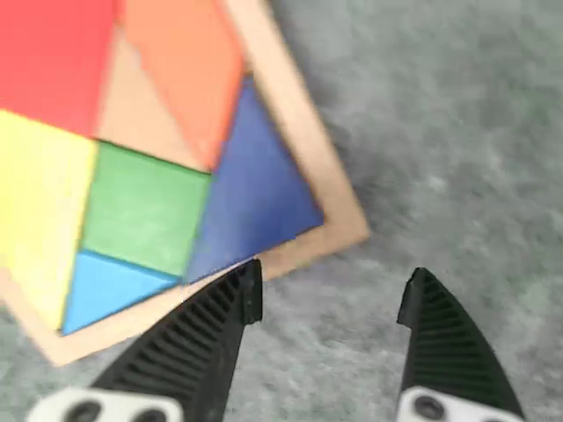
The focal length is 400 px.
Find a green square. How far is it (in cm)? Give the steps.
Pixel: (147, 200)
Opposite edges: (90, 194), (197, 225)
Size in pixels = √((197 − 90)² + (225 − 194)²) = 111 px
Actual size ≈ 3.5 cm
Depth = focal length × actual size ÷ size in pixels = 400 × 3.5 ÷ 111 = 12.6 cm
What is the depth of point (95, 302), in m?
0.136
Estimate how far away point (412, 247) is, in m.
0.136
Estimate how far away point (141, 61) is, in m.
0.114
